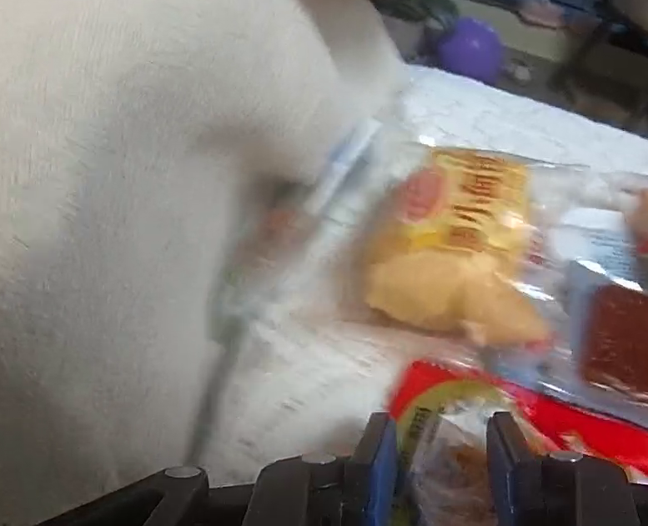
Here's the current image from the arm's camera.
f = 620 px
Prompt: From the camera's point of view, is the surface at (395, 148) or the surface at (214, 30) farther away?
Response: the surface at (395, 148)

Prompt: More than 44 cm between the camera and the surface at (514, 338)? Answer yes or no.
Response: no

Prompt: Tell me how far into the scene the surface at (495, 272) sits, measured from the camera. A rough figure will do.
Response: 18 cm

